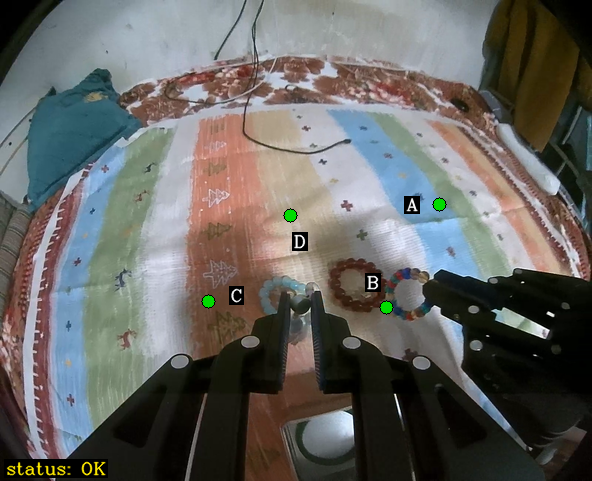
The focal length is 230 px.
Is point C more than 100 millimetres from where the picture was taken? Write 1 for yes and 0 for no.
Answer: 1
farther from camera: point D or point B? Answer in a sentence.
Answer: Point D is the more distant one.
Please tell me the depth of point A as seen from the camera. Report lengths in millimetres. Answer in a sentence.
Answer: The depth is 346 millimetres.
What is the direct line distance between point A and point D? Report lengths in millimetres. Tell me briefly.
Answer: Straight line: 264 millimetres.
